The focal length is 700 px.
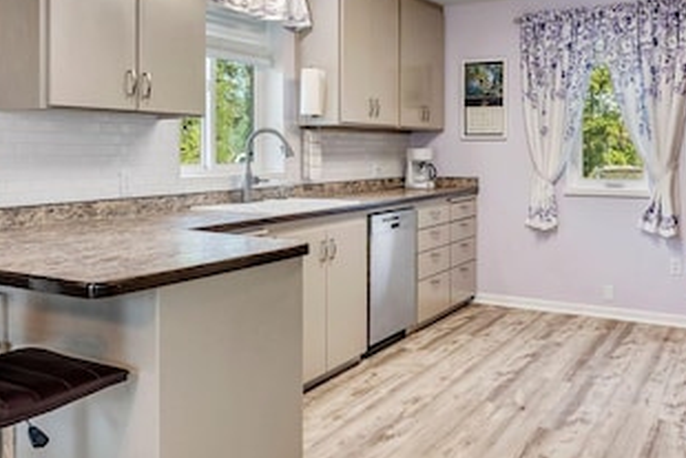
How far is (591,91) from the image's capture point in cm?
481

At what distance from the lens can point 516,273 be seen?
5.21 metres

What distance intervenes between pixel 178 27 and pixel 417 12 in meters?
2.39

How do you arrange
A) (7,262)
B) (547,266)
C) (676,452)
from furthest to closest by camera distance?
1. (547,266)
2. (676,452)
3. (7,262)

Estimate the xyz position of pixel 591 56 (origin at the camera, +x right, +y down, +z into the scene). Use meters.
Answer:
(1.72, -1.20, 4.66)

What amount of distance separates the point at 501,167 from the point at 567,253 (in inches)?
31.0

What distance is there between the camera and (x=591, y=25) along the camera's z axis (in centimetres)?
462

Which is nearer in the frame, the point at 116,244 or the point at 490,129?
the point at 116,244

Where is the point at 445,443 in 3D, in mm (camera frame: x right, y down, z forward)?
(416, 845, 2890)

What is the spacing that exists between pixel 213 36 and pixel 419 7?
1.80 meters

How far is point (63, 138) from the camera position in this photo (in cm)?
292

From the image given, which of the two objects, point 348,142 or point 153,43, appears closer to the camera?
point 153,43

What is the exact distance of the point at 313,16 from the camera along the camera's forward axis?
13.6 ft

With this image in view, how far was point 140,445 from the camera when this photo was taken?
186 cm

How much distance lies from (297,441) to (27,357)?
885 millimetres

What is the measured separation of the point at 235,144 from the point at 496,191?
2135 millimetres

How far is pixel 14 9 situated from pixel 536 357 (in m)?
3.13

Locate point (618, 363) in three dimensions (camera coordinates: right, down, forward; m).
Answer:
(1.51, 0.72, 3.87)

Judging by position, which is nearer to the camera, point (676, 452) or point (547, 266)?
point (676, 452)

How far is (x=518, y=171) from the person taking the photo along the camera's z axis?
5.12 metres

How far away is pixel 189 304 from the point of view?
188 cm

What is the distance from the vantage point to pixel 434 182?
5330mm

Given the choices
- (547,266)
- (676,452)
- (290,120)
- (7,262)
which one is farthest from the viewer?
(547,266)
